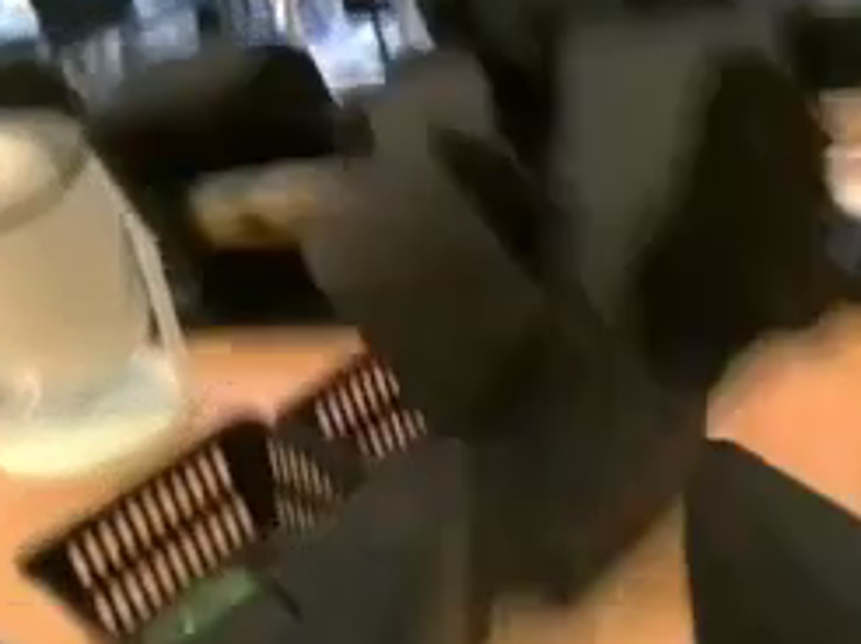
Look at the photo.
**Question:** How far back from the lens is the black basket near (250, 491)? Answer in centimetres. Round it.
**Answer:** Around 48cm.

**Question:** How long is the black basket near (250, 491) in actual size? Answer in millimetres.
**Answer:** Around 107mm.

